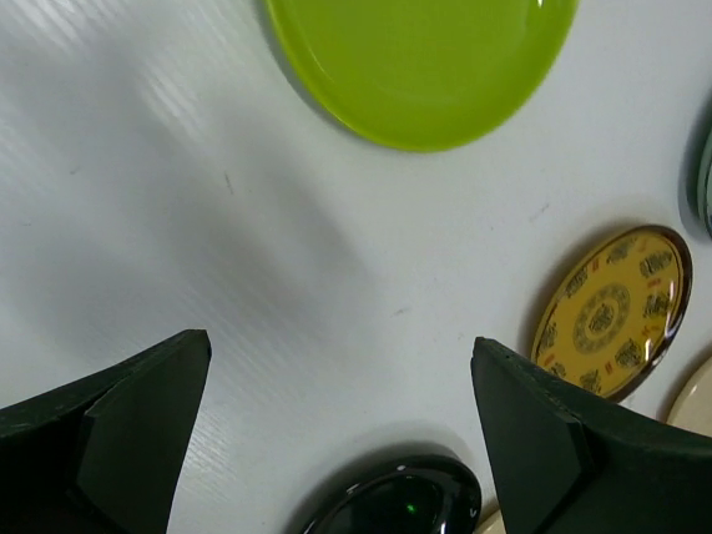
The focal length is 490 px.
1. What's the approach distance from the fingertips to the black plate at (397,525), in cm? Leave out the unit.
0.6
2. Need the left-right offset of the black plate at (397,525) wrt the fingertips. Answer in cm. Leave out the unit. Use signs: + is right.
3.4
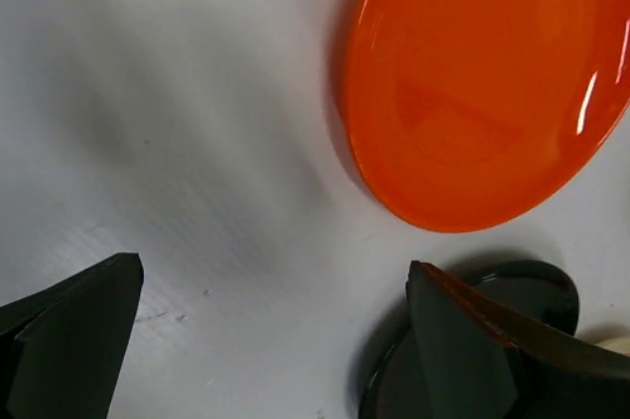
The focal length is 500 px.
3. What's the approach distance from the fingertips to the orange plate at (505,32), in cm? Leave out the unit.
10.3
4. Need the left-right offset of the orange plate at (505,32) wrt the fingertips. Answer in cm. Leave out the unit. Use signs: + is right.
9.3
